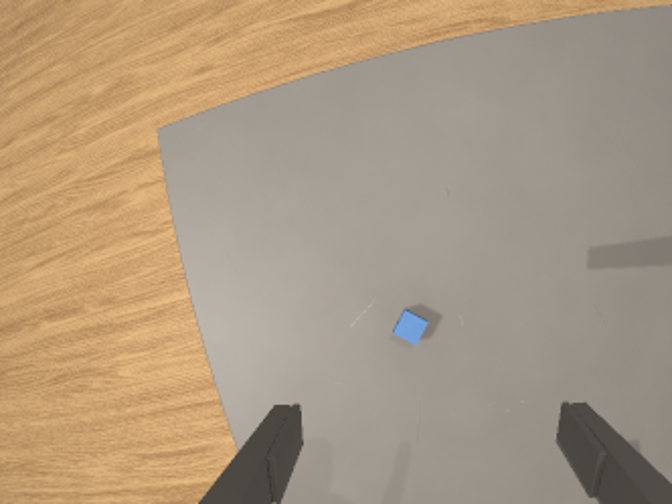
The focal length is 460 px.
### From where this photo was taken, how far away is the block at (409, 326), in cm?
It's 35.1 cm away.

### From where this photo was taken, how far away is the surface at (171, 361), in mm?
Looks like 1298 mm.

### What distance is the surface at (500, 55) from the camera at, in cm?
The surface at (500, 55) sits about 36.9 cm away.

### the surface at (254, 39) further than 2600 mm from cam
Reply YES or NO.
NO

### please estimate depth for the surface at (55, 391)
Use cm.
Looks like 135.3 cm.

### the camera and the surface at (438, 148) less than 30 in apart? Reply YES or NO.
YES

